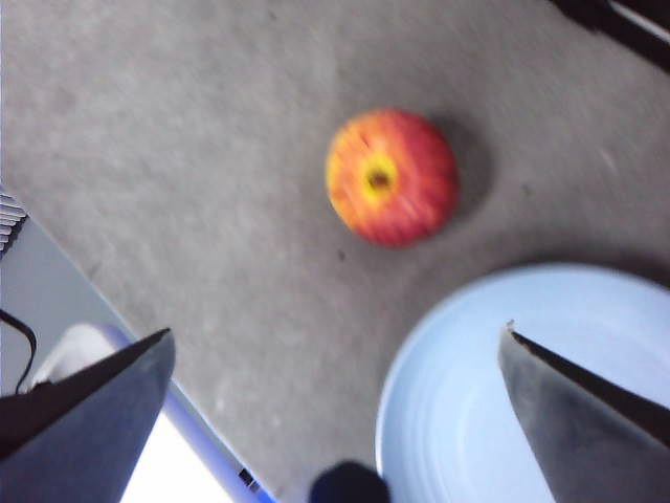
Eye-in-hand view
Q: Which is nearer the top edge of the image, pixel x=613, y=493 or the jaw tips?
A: the jaw tips
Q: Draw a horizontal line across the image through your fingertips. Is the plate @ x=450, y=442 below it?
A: yes
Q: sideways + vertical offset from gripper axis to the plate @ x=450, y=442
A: 6.3 centimetres to the right, then 13.3 centimetres down
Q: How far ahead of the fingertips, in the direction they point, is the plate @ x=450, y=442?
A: 10.2 centimetres
